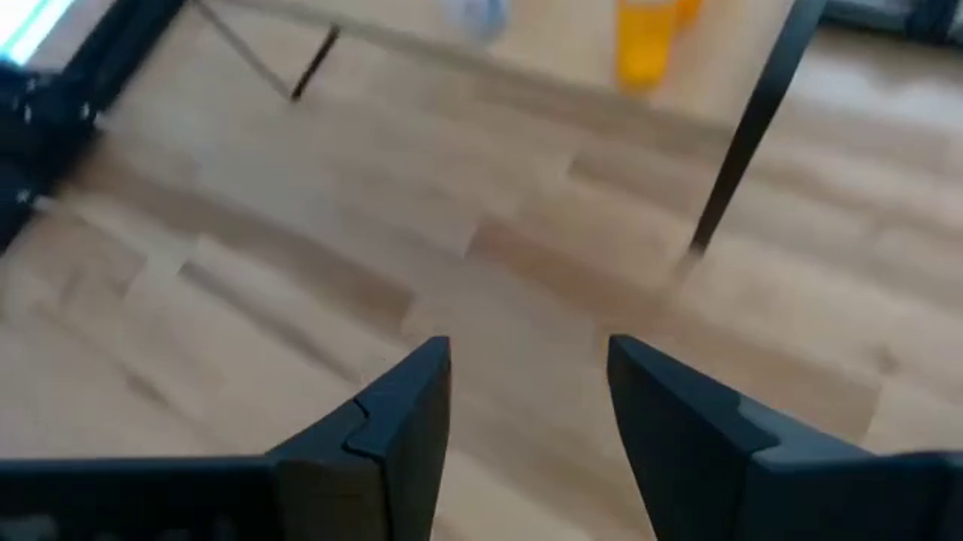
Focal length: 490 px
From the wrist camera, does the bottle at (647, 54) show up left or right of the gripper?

right

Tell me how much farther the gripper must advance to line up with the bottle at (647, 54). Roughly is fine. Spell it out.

one hundred forty-four millimetres

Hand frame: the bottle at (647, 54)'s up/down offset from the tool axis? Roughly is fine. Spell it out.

seventy millimetres up

